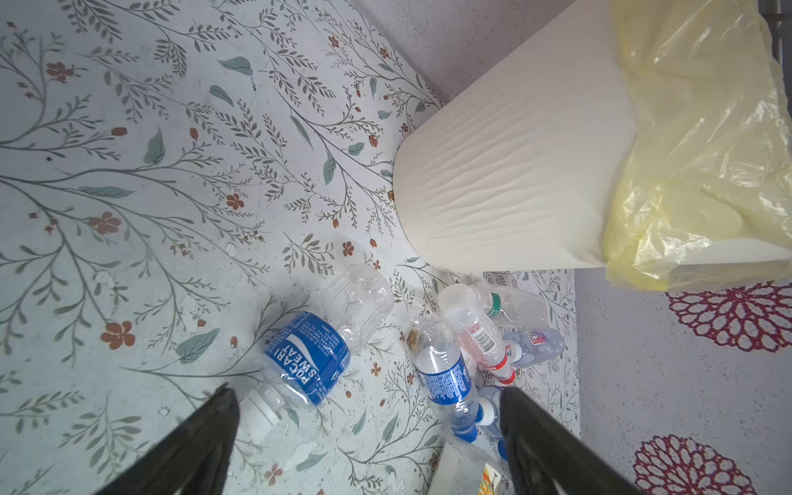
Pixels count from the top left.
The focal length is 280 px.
If I put my fingers on the left side of the blue-labelled bottle at pixel (306, 356), from the camera's view, are they between the blue-labelled bottle at pixel (306, 356) and the green label at pixel (496, 298)? no
The arm sets a ruler down so it separates the blue-labelled bottle at pixel (306, 356) from the green label at pixel (496, 298). Which side of the ruler is the blue-labelled bottle at pixel (306, 356) on in the image, left or right? left
If the arm drove the camera straight at either of the blue-labelled bottle at pixel (306, 356) or the green label at pixel (496, 298) at the same speed, which would leave more time to stop before impact? the green label
